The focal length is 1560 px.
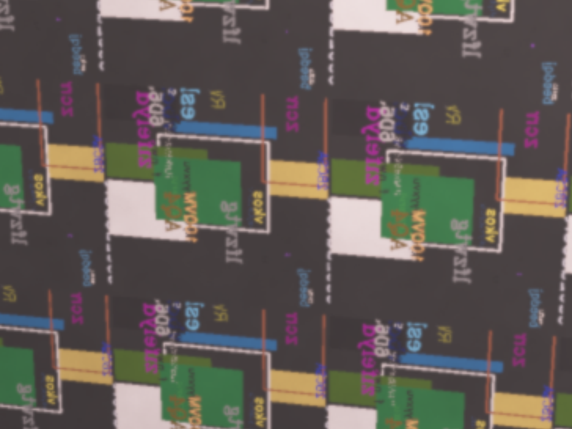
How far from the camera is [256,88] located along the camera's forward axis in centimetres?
64.0

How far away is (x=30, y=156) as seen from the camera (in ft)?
2.208

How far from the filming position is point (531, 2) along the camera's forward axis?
603 mm

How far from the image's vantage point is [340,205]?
0.651 m

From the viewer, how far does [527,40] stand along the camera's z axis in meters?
0.609

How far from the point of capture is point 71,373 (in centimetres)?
70.9

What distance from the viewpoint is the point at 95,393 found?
71.0cm
